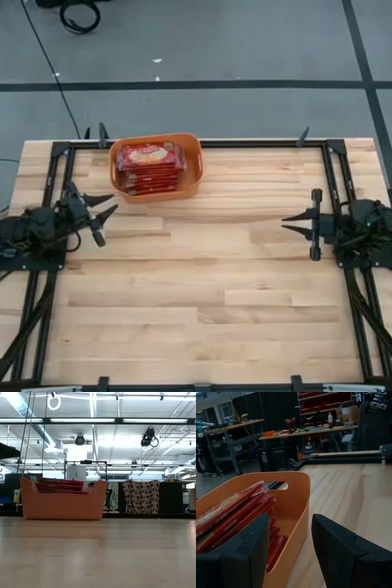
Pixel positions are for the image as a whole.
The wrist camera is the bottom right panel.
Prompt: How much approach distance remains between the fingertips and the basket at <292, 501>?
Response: 0.27 m

